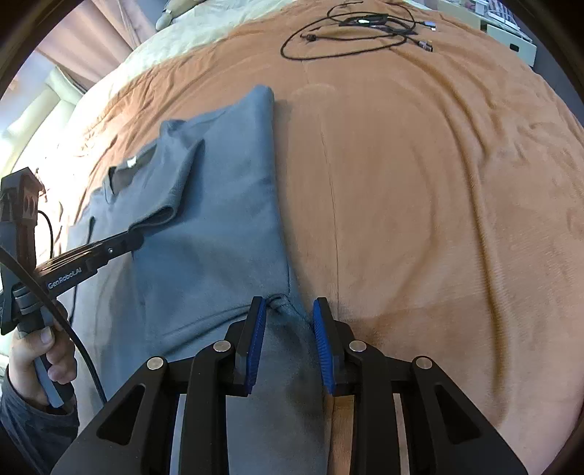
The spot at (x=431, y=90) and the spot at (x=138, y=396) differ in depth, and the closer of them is the spot at (x=138, y=396).
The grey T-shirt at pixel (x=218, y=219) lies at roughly 7.1 in from the camera.
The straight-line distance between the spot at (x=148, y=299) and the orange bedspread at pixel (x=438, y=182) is 10.1 in.
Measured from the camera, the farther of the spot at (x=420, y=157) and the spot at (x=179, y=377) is the spot at (x=420, y=157).
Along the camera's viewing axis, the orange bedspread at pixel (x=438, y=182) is 5.6 in out.
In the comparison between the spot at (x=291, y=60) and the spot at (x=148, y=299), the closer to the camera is the spot at (x=148, y=299).
